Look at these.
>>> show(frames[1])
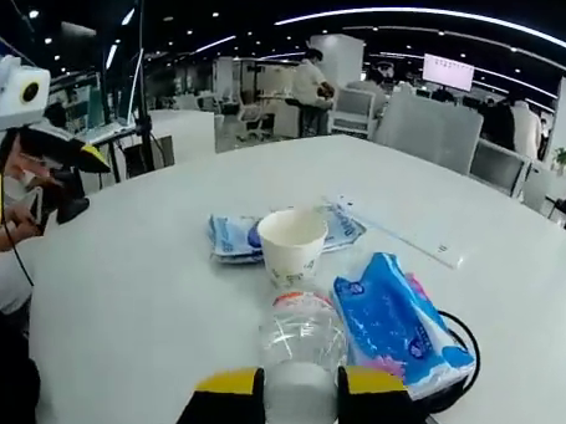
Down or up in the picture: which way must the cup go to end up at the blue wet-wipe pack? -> down
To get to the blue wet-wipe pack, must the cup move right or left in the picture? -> right
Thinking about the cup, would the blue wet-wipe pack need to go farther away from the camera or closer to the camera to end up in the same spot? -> farther
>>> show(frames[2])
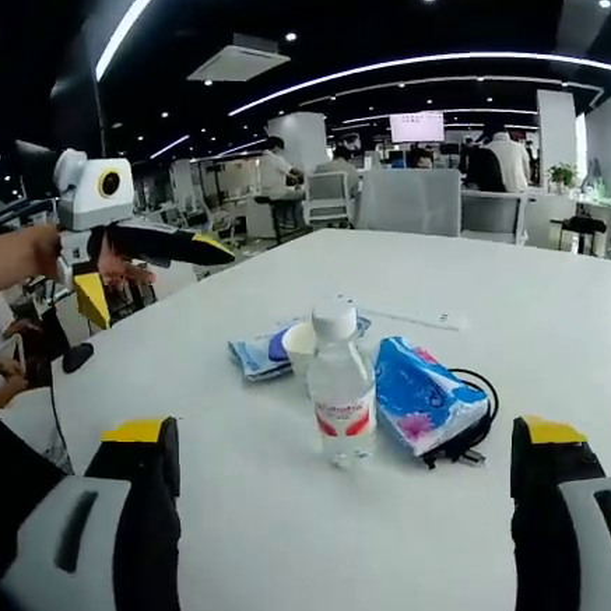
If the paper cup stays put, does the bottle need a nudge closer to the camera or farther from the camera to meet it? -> farther
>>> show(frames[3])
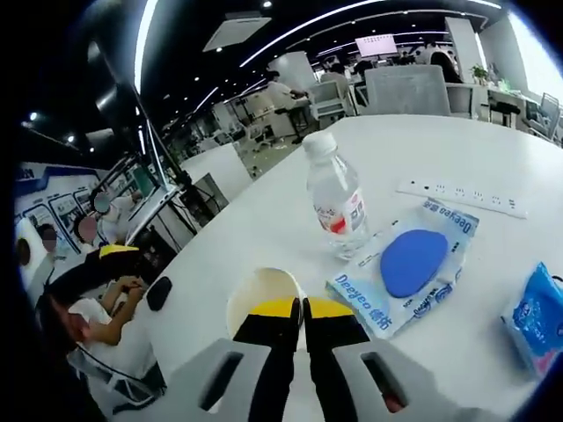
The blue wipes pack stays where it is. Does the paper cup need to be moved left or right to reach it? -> right
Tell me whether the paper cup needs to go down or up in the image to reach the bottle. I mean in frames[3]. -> up
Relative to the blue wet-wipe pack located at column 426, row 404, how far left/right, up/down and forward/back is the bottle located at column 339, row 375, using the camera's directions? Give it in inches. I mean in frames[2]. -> left: 3.6 inches, up: 2.1 inches, back: 2.4 inches
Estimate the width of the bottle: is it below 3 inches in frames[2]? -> yes
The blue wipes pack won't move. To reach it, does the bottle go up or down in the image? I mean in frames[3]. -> down
